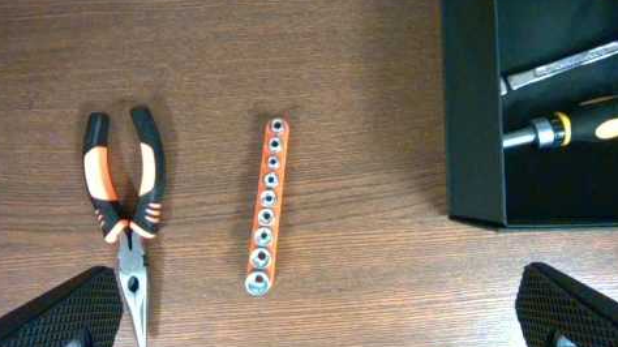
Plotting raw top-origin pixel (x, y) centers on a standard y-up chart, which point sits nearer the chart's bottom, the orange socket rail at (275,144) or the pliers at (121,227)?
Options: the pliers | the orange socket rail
the orange socket rail
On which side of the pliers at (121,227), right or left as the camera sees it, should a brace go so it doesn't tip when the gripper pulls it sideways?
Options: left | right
right
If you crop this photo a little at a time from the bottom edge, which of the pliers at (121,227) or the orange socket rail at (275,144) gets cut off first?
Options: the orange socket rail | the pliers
the pliers
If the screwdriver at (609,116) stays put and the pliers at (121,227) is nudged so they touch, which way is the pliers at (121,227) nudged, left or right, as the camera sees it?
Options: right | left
right
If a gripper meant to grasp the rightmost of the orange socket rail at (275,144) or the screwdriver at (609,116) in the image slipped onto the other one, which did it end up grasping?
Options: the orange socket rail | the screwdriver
the orange socket rail
